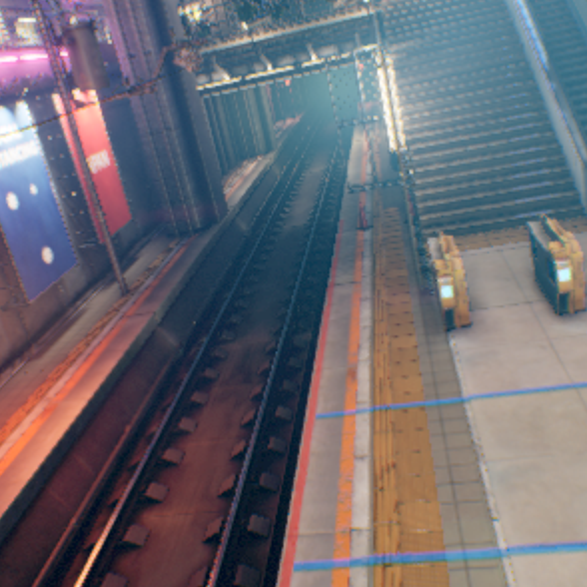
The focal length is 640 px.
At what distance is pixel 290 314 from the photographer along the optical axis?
652 inches

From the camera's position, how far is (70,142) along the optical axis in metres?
17.3

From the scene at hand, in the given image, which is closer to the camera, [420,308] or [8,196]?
[420,308]

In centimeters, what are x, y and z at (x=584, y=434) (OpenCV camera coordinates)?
(380, 181, 867)

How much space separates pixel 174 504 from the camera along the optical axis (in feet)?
36.5

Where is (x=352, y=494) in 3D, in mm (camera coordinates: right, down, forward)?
(754, 2577, 8562)

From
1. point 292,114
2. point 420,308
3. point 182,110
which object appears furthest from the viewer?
point 292,114

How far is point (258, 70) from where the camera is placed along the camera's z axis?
26.0m

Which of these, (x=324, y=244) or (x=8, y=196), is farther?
(x=324, y=244)

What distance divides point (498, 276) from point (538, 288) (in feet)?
3.54

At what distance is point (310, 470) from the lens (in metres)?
9.21

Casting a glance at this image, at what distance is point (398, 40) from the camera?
21.0m

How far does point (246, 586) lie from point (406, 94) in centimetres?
1538

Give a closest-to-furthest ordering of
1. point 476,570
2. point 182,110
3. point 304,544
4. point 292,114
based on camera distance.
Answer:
point 476,570, point 304,544, point 182,110, point 292,114

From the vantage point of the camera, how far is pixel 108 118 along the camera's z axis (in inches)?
846

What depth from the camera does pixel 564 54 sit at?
19501 mm

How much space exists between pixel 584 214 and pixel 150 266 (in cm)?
1247

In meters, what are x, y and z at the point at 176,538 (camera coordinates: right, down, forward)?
(-1.86, 3.82, 10.34)

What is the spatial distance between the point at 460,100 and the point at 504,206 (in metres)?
4.26

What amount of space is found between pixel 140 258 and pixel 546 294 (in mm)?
13375

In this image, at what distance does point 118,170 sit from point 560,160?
14.0m

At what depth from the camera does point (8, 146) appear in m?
14.5

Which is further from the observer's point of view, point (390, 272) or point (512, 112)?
point (512, 112)
